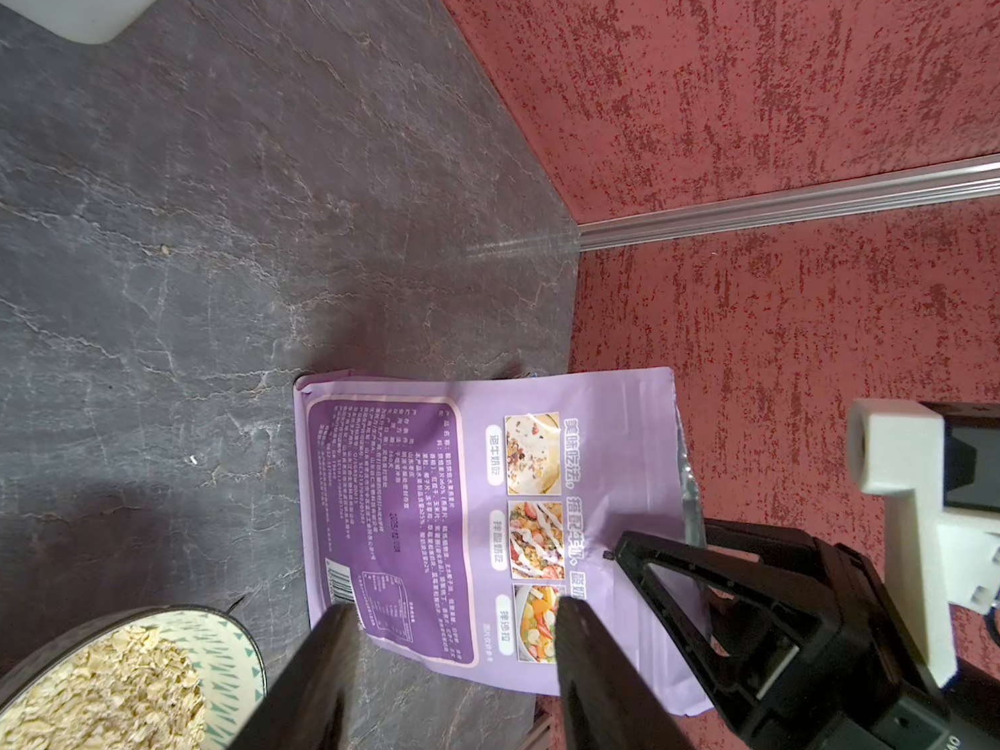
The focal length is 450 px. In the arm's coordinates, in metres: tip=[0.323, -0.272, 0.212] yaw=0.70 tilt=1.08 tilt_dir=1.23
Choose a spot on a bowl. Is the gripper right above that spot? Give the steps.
Bowl: at (206, 633)
Spot straight below the gripper: (79, 490)
Gap right in the image ≈ 0.029 m
Gap up in the image ≈ -0.059 m
Image right, in the arm's axes = (cos(yaw), sin(yaw)) = (cos(0.70), sin(0.70)) = (0.765, 0.644)
Image up, in the arm's axes = (-sin(yaw), cos(yaw)) = (-0.644, 0.765)
Move = gap right * image right + gap up * image up = 0.029 * (0.765, 0.644) + (-0.059) * (-0.644, 0.765) = (0.060, -0.026) m
Target = tip + move = (0.323, -0.272) + (0.060, -0.026) = (0.383, -0.298) m
Distance to move = sqrt(0.060^2 + (-0.026)^2) = 0.065 m
Lined up (within 0.02 m)? 0.065 >= 0.02, so no
